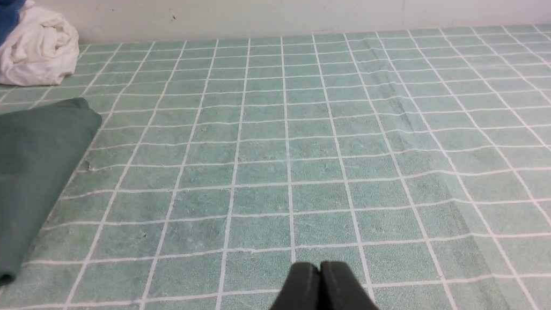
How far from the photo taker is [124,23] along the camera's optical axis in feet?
2.468

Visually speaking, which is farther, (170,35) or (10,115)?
(170,35)

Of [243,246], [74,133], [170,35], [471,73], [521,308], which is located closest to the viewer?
[521,308]

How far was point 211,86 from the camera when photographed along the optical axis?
604 millimetres

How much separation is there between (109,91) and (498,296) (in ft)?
1.589

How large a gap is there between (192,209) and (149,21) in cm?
45.0

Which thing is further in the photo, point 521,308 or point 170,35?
point 170,35

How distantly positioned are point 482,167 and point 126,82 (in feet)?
1.412

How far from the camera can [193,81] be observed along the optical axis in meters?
0.620

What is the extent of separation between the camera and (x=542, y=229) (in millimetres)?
348

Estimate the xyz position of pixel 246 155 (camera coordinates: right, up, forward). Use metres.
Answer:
(-0.027, -0.001, 0.460)

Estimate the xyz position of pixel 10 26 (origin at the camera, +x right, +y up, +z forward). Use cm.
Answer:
(-35.0, 17.0, 67.6)

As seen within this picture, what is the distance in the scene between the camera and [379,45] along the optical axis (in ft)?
2.344

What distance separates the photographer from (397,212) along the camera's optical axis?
14.68 inches

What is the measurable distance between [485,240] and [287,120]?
0.807 ft

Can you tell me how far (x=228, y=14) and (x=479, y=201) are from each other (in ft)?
1.626

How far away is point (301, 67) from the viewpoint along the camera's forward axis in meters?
0.649

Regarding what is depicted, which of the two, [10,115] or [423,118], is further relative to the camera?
[423,118]

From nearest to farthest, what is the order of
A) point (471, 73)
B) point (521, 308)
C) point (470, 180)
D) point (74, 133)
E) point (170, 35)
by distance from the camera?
point (521, 308) < point (470, 180) < point (74, 133) < point (471, 73) < point (170, 35)

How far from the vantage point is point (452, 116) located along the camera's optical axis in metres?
0.512

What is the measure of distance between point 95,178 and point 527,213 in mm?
359

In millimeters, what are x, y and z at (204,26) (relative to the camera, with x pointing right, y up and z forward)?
(-107, 194, 753)

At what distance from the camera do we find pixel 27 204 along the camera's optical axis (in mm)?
380
